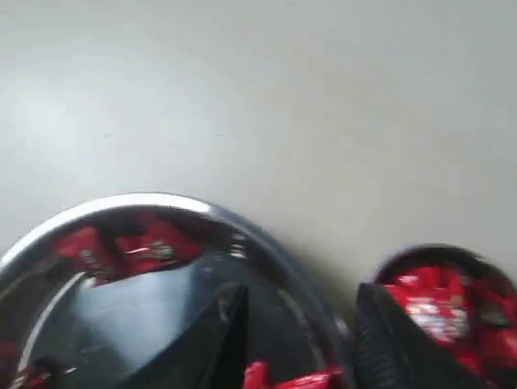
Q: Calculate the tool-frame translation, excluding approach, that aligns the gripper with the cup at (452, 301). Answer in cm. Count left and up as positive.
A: (-5.8, -3.2)
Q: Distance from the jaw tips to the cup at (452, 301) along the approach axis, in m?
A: 0.056
